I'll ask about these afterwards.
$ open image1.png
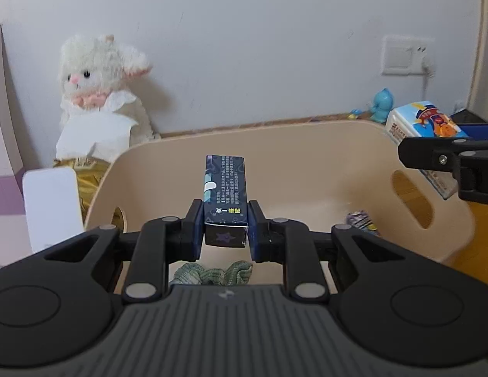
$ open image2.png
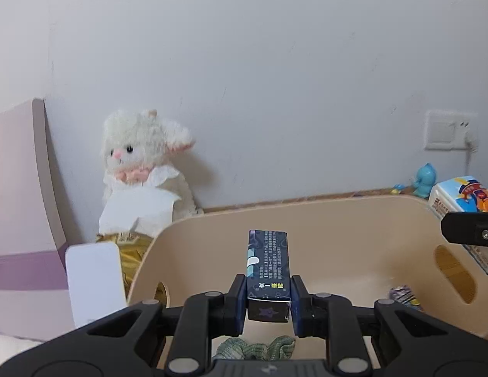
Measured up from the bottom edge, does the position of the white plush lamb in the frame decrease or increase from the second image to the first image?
increase
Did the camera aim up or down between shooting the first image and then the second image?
up
